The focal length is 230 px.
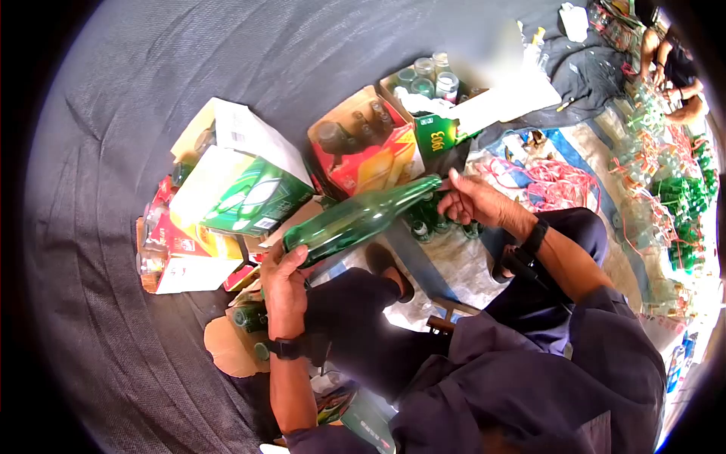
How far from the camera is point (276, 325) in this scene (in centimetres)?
29.2

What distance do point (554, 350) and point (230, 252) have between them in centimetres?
88.5

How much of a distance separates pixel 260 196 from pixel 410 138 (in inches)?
18.27

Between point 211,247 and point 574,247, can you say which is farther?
point 211,247

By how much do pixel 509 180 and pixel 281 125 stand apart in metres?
0.849

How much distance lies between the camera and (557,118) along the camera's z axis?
74.3cm

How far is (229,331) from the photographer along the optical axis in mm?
615

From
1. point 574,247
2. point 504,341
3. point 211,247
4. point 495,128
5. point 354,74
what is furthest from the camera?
point 495,128

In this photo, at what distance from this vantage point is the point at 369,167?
68.7 centimetres

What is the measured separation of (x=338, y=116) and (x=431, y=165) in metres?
0.408

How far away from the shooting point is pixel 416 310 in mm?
811

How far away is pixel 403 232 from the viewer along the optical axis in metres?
0.939

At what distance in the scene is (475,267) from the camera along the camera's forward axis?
77.5cm

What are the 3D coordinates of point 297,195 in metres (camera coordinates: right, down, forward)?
(-0.245, -0.095, 0.666)

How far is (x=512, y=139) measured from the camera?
31.86 inches

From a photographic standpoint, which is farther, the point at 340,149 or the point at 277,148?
the point at 340,149

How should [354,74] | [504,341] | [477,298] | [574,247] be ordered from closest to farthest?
1. [574,247]
2. [504,341]
3. [354,74]
4. [477,298]

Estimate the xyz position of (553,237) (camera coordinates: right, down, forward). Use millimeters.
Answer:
(278, 16, 295)

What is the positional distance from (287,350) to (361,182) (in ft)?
1.817

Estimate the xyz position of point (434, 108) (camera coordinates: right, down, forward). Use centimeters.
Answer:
(16.1, -34.2, 59.6)

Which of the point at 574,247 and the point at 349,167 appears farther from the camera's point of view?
the point at 349,167

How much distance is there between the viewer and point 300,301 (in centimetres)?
33.0

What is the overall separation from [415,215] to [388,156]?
20.1 cm
